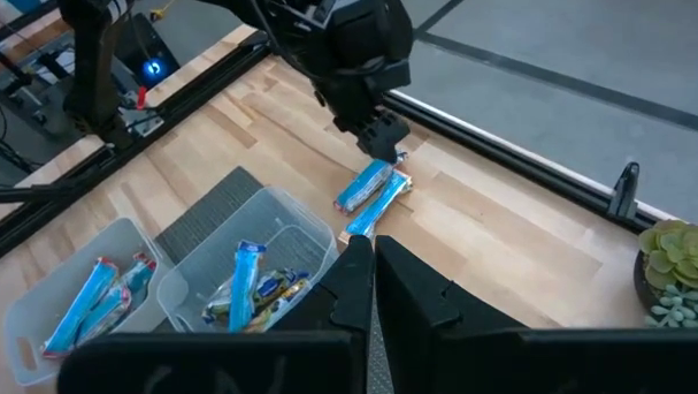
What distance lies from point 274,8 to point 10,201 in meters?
0.60

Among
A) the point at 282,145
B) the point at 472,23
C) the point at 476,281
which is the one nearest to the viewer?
the point at 476,281

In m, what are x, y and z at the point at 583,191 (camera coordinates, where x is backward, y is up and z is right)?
(-0.454, 0.006, 0.284)

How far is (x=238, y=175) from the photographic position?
2.076 ft

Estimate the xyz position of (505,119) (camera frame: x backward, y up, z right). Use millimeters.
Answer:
(-1655, 343, 690)

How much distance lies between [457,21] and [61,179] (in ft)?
6.91

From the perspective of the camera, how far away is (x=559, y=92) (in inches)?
65.95

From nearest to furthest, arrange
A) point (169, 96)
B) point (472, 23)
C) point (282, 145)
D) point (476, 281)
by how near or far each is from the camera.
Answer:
point (476, 281)
point (282, 145)
point (169, 96)
point (472, 23)

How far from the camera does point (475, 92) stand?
179.3cm

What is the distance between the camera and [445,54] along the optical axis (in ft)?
6.61

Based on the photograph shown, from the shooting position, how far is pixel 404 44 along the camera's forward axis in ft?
1.25

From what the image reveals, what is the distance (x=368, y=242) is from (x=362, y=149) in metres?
0.36

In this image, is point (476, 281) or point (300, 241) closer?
point (476, 281)

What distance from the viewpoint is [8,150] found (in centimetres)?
148.2

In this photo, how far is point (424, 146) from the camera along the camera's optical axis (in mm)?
570

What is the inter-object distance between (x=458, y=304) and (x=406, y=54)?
0.36 m

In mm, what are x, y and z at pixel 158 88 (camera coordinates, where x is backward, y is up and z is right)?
(-854, 252, -442)

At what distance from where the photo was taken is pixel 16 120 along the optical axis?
8.172 feet

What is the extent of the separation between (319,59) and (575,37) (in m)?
1.97

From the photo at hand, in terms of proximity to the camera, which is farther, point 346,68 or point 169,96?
point 169,96

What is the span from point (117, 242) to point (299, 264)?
27.5cm

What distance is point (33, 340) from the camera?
0.48 metres

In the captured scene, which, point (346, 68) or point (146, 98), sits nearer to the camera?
point (346, 68)
